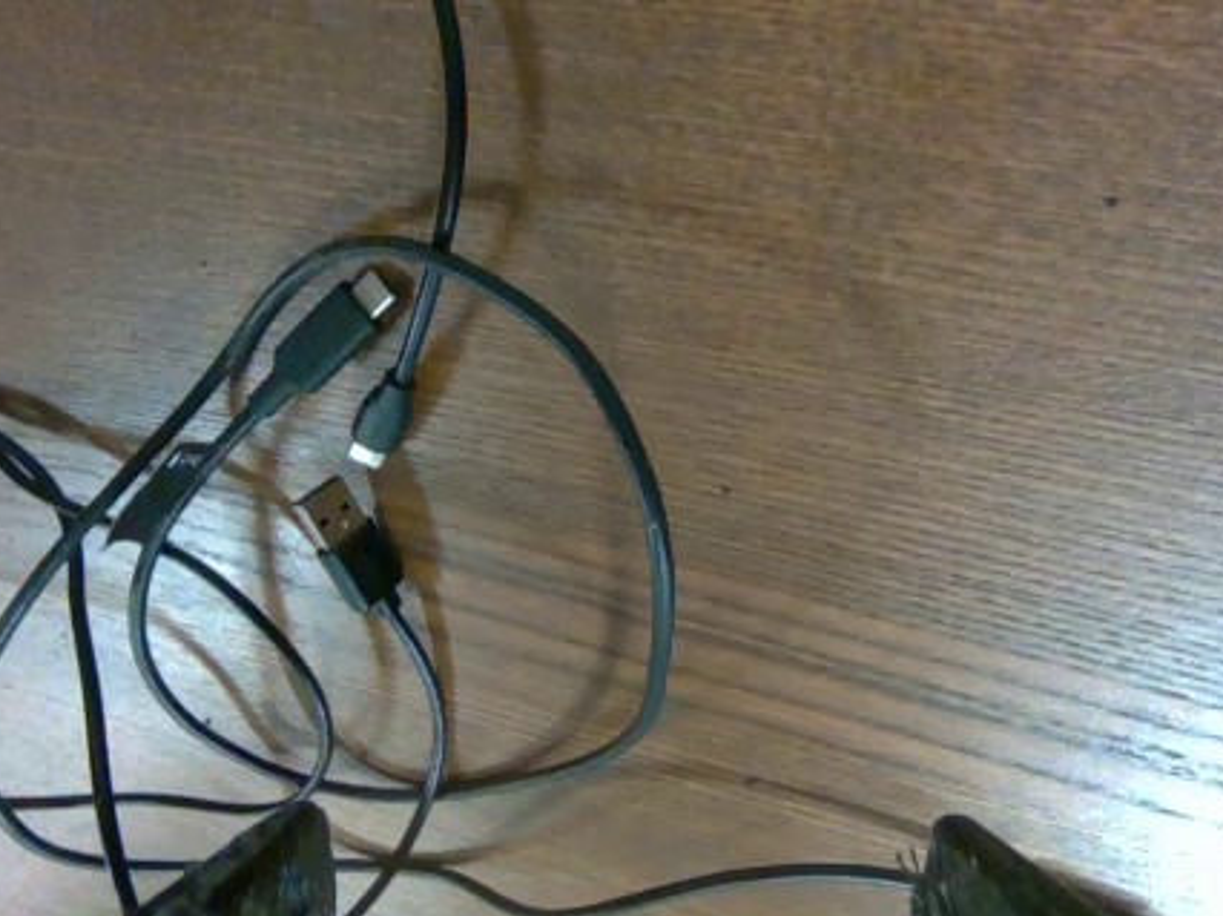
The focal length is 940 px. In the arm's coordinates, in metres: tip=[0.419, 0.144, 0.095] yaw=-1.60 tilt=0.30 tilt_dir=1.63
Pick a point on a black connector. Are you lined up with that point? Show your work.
Black connector: pixel (360, 555)
Spot straight below the gripper: (791, 473)
Offset right in the image ~ -0.096 m
Offset up in the image ~ -0.031 m
Image right, in the arm's axes = (cos(yaw), sin(yaw)) = (cos(-1.60), sin(-1.60)) = (-0.029, -1.000)
Image up, in the arm's axes = (-sin(yaw), cos(yaw)) = (1.000, -0.029)
Move = offset right * image right + offset up * image up = -0.096 * (-0.029, -1.000) + (-0.031) * (1.000, -0.029) = (-0.028, 0.097) m
New position = tip + move = (0.419, 0.144) + (-0.028, 0.097) = (0.391, 0.241) m
Length of the move = sqrt((-0.028)**2 + 0.097**2) = 0.101 m
Lined up (within 0.02 m)? 0.101 >= 0.02, so no
